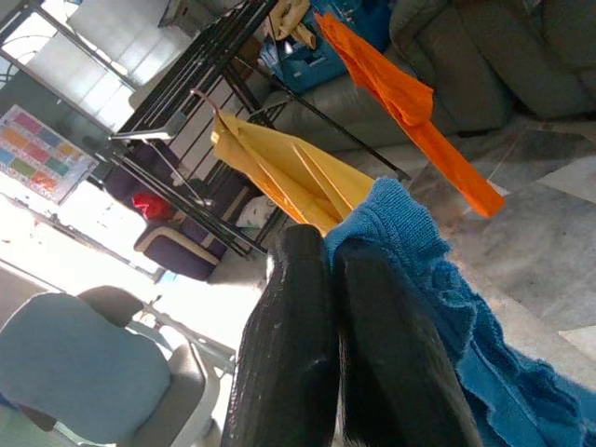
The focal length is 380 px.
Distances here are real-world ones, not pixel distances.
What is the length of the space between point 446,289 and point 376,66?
776mm

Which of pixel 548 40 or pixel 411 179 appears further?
pixel 411 179

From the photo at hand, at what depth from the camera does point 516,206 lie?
1019 mm

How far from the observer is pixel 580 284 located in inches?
31.65

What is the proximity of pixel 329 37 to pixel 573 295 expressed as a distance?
78.5 cm

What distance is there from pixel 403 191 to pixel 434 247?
0.016 metres

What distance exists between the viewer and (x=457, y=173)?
0.895 meters

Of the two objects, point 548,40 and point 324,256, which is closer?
point 324,256

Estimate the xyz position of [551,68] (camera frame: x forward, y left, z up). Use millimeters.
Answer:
(907, -615, 377)

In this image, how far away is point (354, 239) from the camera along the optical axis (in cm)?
9.0

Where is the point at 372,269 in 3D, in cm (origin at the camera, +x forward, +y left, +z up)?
(7.5, -1.4, -0.9)

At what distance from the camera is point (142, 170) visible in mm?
1322

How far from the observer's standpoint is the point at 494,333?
4.05 inches

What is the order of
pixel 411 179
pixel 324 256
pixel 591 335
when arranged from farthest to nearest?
1. pixel 411 179
2. pixel 591 335
3. pixel 324 256

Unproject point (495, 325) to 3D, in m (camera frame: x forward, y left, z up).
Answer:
(0.104, -0.055, -0.029)

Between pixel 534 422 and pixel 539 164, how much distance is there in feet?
3.769

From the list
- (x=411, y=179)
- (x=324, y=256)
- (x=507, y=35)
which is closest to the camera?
(x=324, y=256)

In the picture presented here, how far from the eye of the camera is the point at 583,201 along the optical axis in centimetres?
89.8

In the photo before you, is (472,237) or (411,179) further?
(411,179)

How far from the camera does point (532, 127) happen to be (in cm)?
114.5

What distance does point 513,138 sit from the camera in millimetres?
1172

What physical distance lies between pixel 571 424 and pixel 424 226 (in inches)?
2.67

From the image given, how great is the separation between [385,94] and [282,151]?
0.811 ft
